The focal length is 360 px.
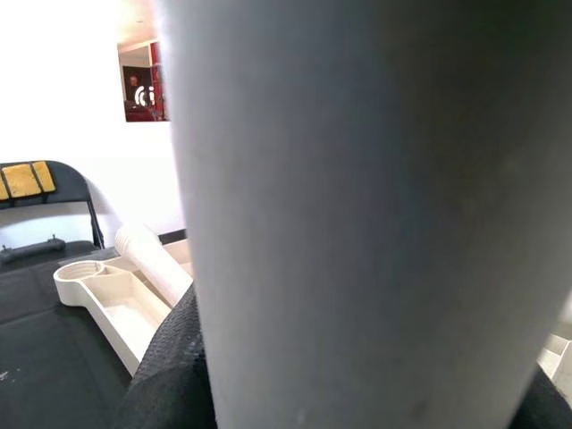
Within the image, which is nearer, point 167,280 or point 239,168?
point 239,168

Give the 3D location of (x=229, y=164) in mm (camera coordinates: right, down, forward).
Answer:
(-8, -6, 50)

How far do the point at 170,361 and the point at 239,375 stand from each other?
13mm

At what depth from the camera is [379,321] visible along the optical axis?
0.169 feet

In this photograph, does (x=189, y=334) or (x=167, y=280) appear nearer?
(x=189, y=334)

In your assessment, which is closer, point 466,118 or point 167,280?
point 466,118

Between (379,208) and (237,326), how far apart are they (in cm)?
3.0

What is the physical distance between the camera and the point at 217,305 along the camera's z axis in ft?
0.198

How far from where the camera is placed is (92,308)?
370mm

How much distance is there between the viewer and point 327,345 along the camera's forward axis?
5.4cm

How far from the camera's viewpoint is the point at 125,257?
1.404ft

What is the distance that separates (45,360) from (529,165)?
395mm

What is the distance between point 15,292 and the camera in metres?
0.431

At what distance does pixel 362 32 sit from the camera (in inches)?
1.61

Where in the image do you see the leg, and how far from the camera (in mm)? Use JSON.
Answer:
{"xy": [357, 214], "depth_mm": 47}

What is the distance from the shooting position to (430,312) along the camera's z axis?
0.051 m

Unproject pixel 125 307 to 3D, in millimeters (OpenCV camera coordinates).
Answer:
(-166, 101, 376)

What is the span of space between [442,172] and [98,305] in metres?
0.382
